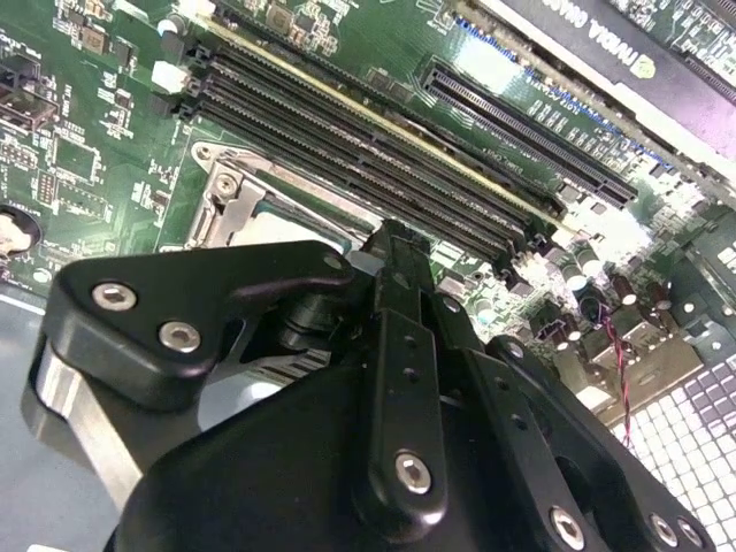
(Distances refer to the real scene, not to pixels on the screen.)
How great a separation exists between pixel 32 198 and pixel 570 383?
25.5 centimetres

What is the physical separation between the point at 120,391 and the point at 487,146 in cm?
14.4

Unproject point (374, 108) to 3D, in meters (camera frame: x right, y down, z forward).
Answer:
(0.003, -0.058, 0.160)

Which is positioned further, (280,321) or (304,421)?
(280,321)

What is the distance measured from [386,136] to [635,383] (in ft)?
0.517

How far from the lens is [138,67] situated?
15.6 centimetres

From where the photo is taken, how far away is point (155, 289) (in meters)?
0.075

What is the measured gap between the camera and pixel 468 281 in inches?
8.14

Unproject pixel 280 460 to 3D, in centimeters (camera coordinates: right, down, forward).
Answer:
(-1.2, 2.6, 6.3)

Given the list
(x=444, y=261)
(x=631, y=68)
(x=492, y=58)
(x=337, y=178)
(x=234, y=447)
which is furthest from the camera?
(x=444, y=261)

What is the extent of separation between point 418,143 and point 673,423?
154 millimetres

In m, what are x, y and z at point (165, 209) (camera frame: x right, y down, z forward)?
(-0.085, -0.027, 0.192)

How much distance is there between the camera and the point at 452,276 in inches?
7.85

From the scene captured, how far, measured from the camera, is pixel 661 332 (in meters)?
0.199

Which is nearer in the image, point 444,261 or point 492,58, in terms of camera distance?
point 492,58

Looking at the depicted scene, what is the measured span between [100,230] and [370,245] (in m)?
0.130

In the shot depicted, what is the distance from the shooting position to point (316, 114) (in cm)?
16.1

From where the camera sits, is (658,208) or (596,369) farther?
(596,369)

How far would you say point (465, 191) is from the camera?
17.4cm

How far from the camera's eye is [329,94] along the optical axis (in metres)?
0.158

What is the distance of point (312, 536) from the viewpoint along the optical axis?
0.184ft

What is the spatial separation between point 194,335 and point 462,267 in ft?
0.490

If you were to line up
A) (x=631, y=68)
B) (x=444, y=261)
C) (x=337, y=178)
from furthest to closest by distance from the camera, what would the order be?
(x=444, y=261) > (x=337, y=178) > (x=631, y=68)
